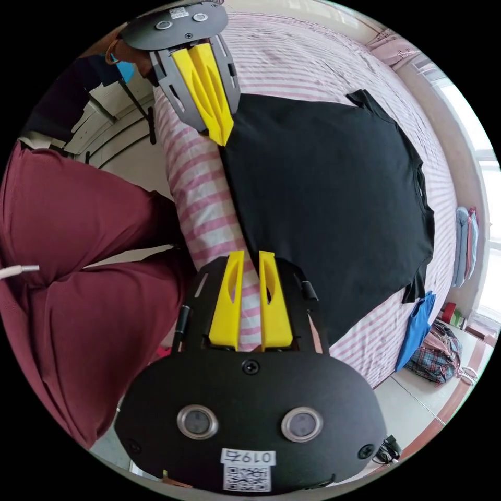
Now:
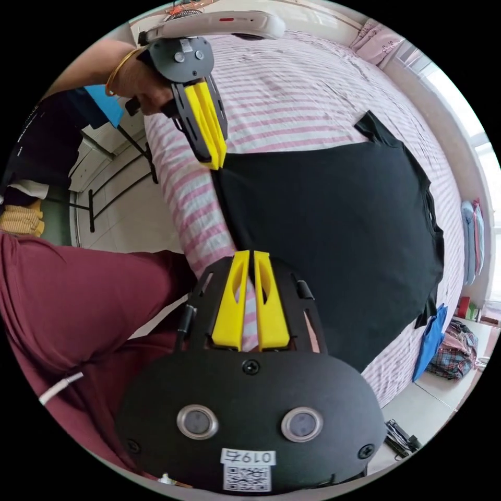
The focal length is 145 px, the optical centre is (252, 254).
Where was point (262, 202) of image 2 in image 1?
[243, 125]
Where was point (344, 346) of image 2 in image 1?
[324, 289]
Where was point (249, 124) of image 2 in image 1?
[244, 78]
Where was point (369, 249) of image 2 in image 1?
[351, 186]
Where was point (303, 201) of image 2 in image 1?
[282, 129]
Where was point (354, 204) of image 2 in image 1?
[335, 144]
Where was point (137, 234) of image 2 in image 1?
hidden
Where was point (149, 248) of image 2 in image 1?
hidden
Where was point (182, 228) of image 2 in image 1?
[169, 147]
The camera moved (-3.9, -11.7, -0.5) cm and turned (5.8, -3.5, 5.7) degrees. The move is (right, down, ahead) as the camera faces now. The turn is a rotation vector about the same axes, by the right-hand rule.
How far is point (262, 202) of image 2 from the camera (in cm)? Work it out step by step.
In image 1: (243, 125)
Lens distortion: too large to triangulate
Depth ≈ 21.8 cm
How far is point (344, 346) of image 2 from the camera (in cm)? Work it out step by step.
In image 1: (324, 289)
Lens distortion: too large to triangulate
Depth ≈ 23.0 cm
